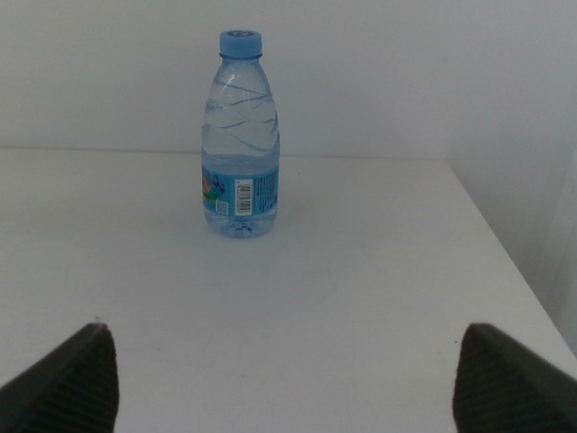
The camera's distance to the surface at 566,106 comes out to 24.8in.
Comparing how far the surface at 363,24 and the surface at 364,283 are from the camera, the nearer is the surface at 364,283.
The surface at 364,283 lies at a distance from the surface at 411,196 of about 6.6in.
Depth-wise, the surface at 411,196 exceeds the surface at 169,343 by 8.5in.
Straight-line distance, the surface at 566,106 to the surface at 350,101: 9.2in.
